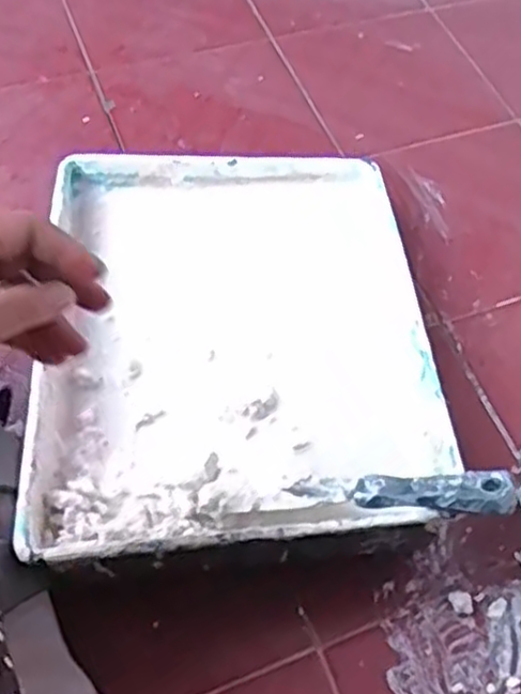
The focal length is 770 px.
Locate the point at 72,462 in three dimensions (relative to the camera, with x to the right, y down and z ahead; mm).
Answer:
(-126, 77, 538)

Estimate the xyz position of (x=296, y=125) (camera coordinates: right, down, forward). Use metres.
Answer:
(0.037, -0.222, 0.764)

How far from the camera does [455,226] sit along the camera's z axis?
721 millimetres

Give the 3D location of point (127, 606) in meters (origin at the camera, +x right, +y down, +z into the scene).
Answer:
(-0.086, 0.170, 0.523)

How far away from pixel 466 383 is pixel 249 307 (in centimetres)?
19.0

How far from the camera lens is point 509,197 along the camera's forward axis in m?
0.73

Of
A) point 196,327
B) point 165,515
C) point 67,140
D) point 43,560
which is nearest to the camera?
point 43,560

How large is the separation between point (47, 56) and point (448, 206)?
1.417 ft

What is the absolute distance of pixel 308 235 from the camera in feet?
2.16

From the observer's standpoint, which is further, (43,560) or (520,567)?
(520,567)

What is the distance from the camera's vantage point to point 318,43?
0.83m

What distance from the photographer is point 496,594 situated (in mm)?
542

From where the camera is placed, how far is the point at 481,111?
0.79 meters

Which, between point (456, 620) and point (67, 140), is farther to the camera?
point (67, 140)

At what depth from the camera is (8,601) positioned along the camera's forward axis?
463 millimetres

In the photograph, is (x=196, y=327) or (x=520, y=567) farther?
(x=196, y=327)

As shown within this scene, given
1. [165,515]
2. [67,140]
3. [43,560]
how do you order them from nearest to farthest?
[43,560] → [165,515] → [67,140]

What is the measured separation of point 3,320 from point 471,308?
1.419 feet

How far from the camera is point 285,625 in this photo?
529 mm

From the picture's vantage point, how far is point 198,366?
23.51 inches

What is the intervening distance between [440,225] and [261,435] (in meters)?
0.29

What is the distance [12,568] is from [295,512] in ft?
0.56

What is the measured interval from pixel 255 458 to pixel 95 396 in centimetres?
12.5
